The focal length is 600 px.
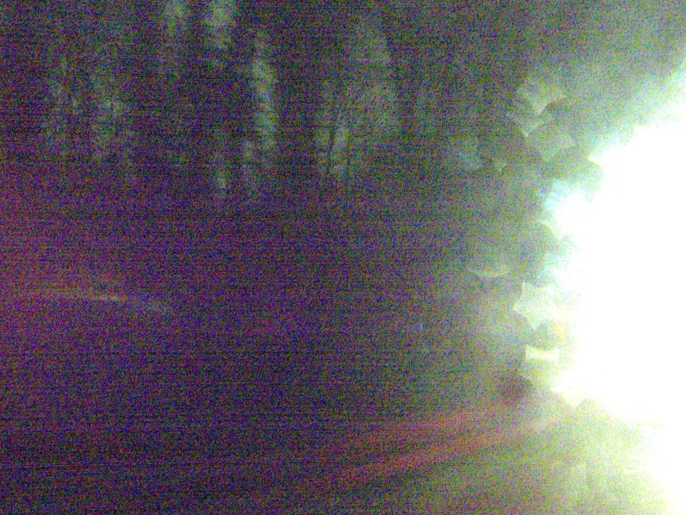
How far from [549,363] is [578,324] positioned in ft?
11.6

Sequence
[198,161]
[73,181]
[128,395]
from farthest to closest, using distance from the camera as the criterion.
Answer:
[198,161]
[128,395]
[73,181]

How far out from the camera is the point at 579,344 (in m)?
11.6

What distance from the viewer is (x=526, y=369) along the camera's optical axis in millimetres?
10374

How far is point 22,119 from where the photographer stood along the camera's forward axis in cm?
618

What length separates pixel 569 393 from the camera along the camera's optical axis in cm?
986

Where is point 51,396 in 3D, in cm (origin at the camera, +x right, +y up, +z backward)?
(-433, -200, -886)

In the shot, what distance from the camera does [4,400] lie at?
865 cm

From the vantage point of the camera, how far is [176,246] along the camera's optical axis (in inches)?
276

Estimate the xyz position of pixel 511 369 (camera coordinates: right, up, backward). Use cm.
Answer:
(280, -178, -985)

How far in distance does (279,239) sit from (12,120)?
3046 millimetres

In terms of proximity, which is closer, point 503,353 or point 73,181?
point 73,181

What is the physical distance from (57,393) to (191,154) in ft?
35.7

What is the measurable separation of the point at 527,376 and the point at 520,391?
952 mm

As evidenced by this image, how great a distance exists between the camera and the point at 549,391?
33.6ft

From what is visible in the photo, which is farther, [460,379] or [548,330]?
[548,330]

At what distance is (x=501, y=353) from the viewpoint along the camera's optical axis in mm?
9694

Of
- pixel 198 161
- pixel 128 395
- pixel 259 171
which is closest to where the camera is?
pixel 128 395

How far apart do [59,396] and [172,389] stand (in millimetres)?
2001

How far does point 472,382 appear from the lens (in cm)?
1059

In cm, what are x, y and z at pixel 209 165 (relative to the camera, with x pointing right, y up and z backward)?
(-418, 276, -1897)

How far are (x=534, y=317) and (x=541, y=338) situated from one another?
1324 mm

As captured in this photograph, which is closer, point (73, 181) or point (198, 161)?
point (73, 181)
